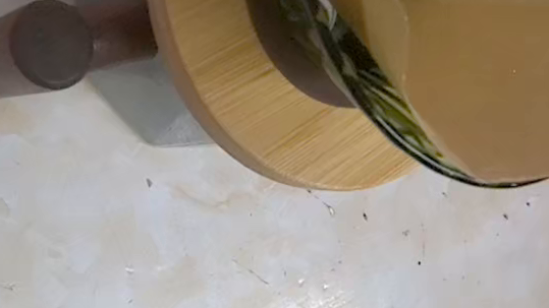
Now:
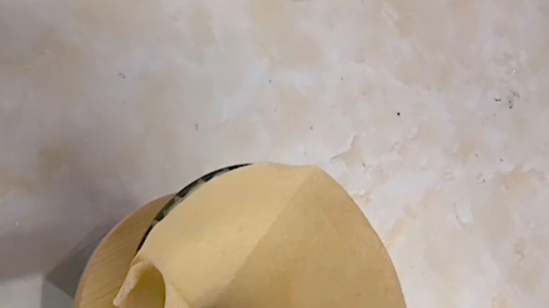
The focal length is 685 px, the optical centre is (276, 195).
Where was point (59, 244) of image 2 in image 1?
out of view
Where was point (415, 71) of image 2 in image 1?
out of view
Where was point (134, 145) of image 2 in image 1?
out of view
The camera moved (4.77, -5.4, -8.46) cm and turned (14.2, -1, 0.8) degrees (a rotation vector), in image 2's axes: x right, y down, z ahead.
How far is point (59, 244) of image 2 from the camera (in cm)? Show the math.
Same point in image 1: out of view, so can't triangulate
Estimated depth: about 35.0 cm
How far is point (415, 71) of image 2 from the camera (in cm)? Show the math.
Same point in image 1: out of view, so can't triangulate
Estimated depth: about 48.6 cm
